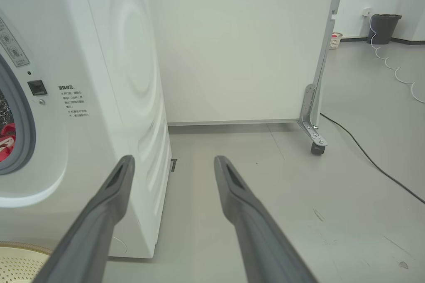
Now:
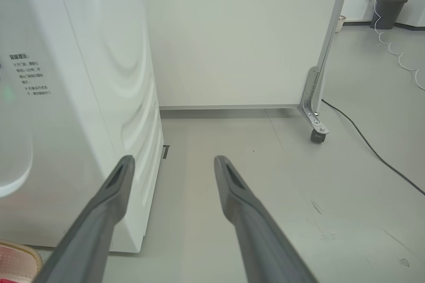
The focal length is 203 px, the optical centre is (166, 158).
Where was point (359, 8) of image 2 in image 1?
[355, 25]
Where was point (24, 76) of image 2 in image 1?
[68, 102]
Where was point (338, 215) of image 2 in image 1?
[340, 222]
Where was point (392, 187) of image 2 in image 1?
[391, 195]
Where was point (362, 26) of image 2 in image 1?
[359, 42]
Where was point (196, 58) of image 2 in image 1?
[200, 79]
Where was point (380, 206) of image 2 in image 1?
[379, 212]
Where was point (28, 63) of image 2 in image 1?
[73, 92]
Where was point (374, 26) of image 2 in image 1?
[371, 41]
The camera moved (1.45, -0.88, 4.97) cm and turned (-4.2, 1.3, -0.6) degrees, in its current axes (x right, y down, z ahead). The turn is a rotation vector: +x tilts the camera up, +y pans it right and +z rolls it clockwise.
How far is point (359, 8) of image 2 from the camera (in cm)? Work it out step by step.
Match in image 1: (355, 25)
Lens distortion: too large to triangulate
Depth by eye: about 233.9 cm
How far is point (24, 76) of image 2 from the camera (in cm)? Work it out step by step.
Match in image 1: (68, 102)
Lens distortion: small
Corrected for the turn = (68, 102) rotated by (4.2, -1.3, 0.6) degrees = (61, 84)
Shift in x = 61 - 24 = 37 px
Pixels from centre = 61 - 166 = -105 px
Depth = (focal length * move right - pixels from centre * move ahead) / shift = (203 * 1.45 - (-105) * 4.97) / 37 = (294.35 - (-521.85)) / 37 = 816.2 / 37 = 22.1 cm
